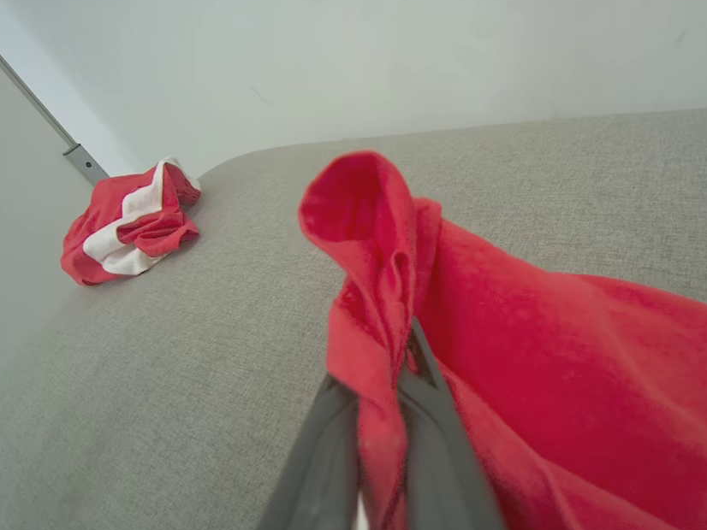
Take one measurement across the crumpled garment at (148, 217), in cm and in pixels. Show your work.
Physical size ≈ 14.8 cm
Opposite edges: (62, 246), (196, 202)
Apparent size = √((196 - 62)² + (246 - 202)²) = 141 px
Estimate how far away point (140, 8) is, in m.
0.653
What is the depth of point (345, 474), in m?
0.068
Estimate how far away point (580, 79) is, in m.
0.448
